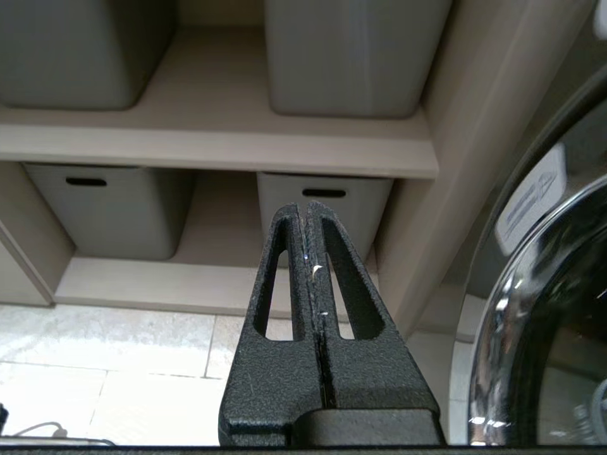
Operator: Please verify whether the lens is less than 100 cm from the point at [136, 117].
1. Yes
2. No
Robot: 1.
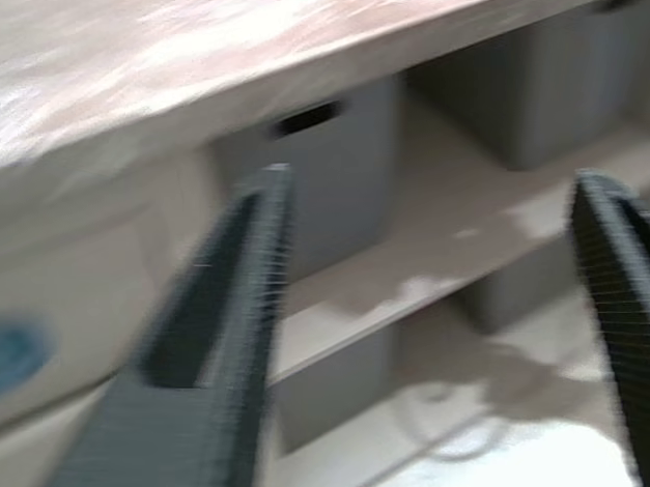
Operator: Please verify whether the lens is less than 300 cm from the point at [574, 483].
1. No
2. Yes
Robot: 2.
